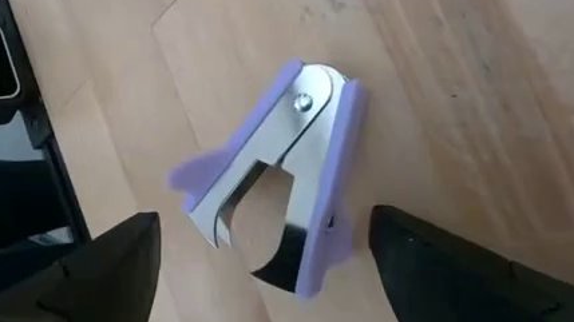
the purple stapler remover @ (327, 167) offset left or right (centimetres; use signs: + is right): +1.2
